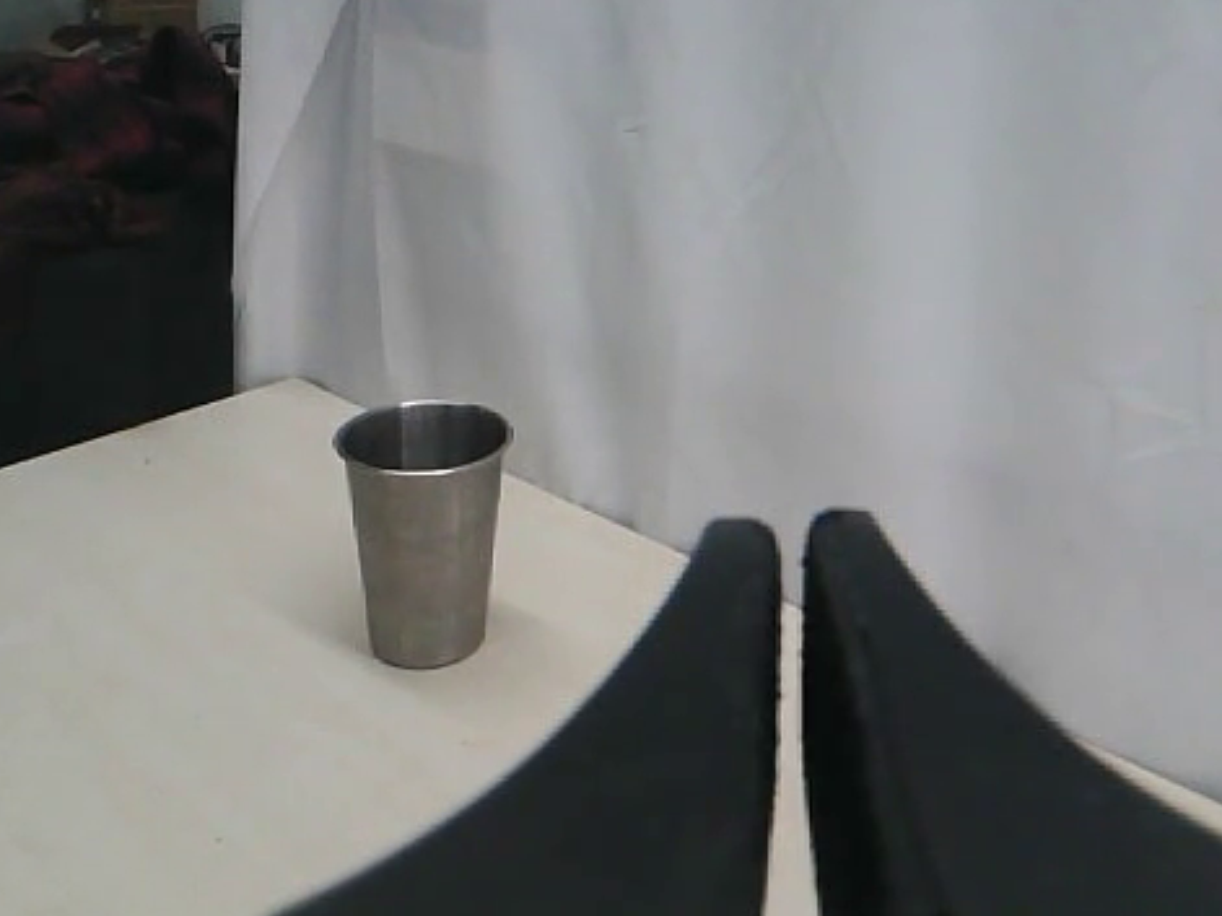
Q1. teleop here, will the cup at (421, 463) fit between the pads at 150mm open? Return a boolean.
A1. True

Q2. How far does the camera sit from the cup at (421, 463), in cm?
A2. 70.3

